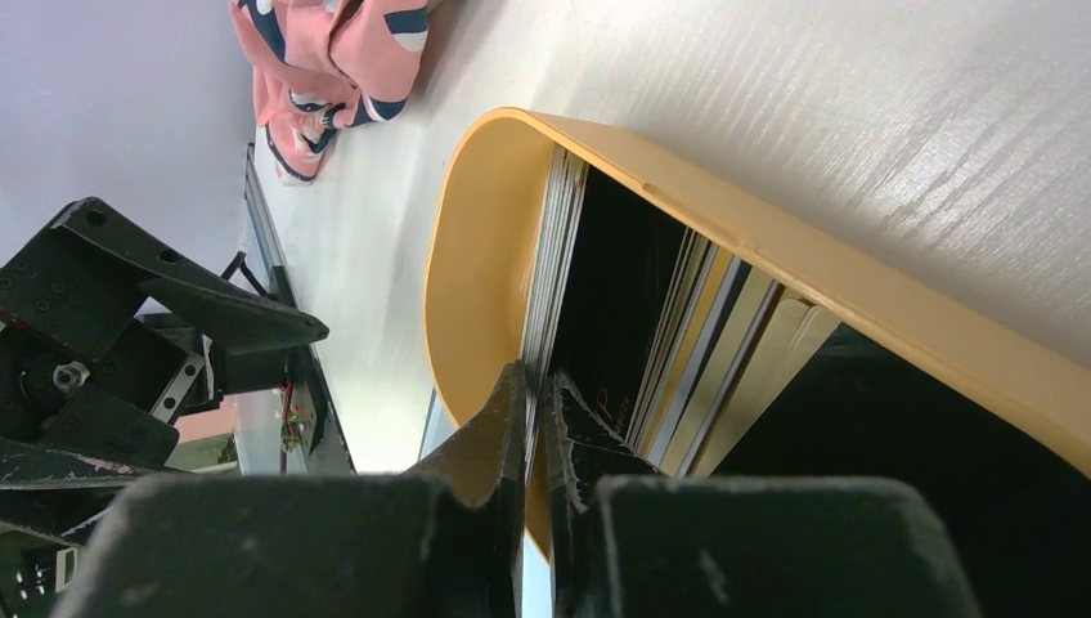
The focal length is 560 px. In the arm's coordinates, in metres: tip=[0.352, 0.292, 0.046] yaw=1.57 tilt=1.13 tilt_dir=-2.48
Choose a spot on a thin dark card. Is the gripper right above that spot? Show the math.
Thin dark card: at (547, 256)
Where the gripper would land: (604, 363)
Offset right in the picture ≈ -0.013 m
Offset up in the picture ≈ 0.032 m
Picture right, in the arm's axes = (cos(yaw), sin(yaw)) = (cos(1.57), sin(1.57)) = (0.001, 1.000)
Picture up, in the arm's axes = (-sin(yaw), cos(yaw)) = (-1.000, 0.001)
Move = offset right * picture right + offset up * picture up = -0.013 * (0.001, 1.000) + 0.032 * (-1.000, 0.001) = (-0.032, -0.013) m
Target = tip + move = (0.352, 0.292) + (-0.032, -0.013) = (0.320, 0.279) m
Distance to move = sqrt((-0.032)^2 + (-0.013)^2) = 0.035 m
Lined up (within 0.02 m)? 0.035 >= 0.02, so no
